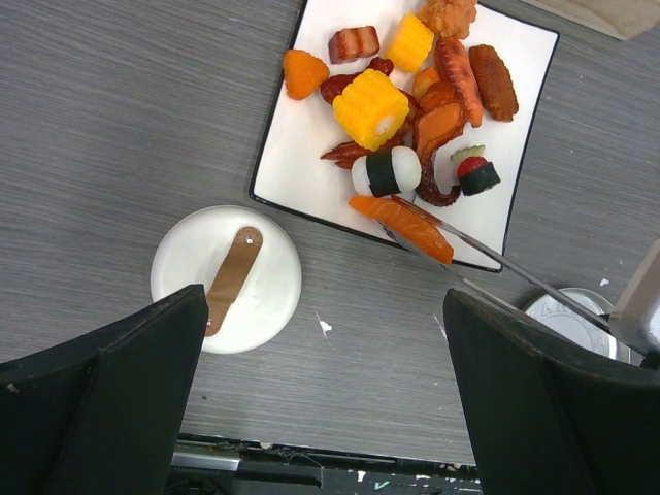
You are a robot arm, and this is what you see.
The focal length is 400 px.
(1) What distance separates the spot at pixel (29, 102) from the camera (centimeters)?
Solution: 27.2 centimeters.
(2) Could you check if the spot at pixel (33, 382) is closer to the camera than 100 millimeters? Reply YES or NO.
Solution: YES.
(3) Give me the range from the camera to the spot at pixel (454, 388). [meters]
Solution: 0.357 meters.
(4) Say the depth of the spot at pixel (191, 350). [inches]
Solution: 5.1 inches.
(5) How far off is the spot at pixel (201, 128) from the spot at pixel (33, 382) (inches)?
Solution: 10.5 inches.
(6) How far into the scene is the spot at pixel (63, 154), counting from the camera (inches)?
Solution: 11.0 inches.
